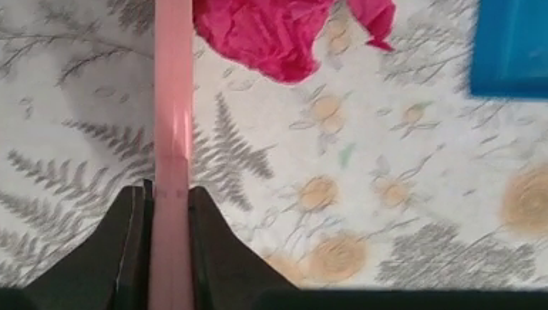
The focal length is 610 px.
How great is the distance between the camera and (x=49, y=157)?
0.863ft

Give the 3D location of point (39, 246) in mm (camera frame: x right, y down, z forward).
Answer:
(-111, 44, 280)

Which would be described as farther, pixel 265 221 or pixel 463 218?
pixel 463 218

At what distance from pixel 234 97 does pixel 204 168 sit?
0.036 m

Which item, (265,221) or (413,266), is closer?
(265,221)

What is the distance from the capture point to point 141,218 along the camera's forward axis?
11.3 cm

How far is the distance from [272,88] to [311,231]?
0.255 ft

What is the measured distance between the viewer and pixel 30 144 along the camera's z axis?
258 millimetres

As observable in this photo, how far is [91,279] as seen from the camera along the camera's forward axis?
8.4cm

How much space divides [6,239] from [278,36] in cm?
16.0

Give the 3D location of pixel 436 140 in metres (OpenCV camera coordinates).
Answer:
(0.075, -0.008, 0.307)

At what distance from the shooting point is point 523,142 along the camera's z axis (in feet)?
1.047

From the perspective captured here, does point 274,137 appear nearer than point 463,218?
Yes

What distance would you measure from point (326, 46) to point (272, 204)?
8.0 centimetres

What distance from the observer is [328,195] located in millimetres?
305

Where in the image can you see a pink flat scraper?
[172, 120]

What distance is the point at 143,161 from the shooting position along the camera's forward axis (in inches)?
10.82

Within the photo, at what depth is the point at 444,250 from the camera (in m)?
0.335
